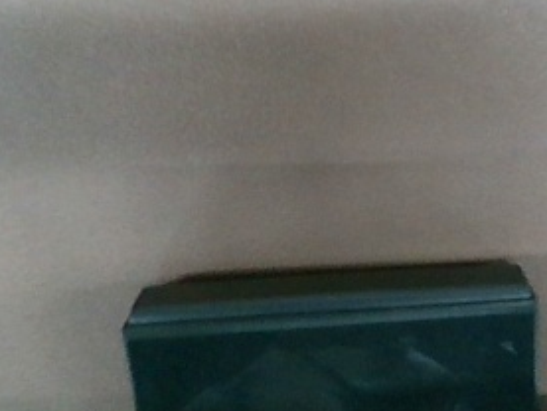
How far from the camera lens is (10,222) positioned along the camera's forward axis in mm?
151

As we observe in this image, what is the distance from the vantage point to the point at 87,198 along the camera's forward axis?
5.78 inches

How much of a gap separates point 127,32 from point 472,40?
0.06m

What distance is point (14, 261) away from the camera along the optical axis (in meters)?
0.15

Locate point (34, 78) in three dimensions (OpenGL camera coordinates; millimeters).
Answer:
(-41, 23, -141)

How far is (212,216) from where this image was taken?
14.4 cm

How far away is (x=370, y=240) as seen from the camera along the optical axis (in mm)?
142

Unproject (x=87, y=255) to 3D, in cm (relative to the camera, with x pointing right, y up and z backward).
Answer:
(-3.4, -0.9, -15.0)

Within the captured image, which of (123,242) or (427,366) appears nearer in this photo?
(427,366)

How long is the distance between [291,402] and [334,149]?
4.4 centimetres

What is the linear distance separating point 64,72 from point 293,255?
0.05 metres

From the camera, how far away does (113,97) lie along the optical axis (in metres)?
0.14

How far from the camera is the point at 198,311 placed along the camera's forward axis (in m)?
0.13

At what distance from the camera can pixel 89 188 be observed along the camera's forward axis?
0.480 feet

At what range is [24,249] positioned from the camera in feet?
0.50

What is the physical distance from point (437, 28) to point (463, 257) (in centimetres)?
4.3

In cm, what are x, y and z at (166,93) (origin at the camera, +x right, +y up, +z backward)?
(-1.8, 2.0, -13.9)

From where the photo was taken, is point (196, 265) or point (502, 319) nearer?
point (502, 319)

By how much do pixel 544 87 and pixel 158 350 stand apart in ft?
0.26

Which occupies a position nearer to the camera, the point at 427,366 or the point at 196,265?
the point at 427,366

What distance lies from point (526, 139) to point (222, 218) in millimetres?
57
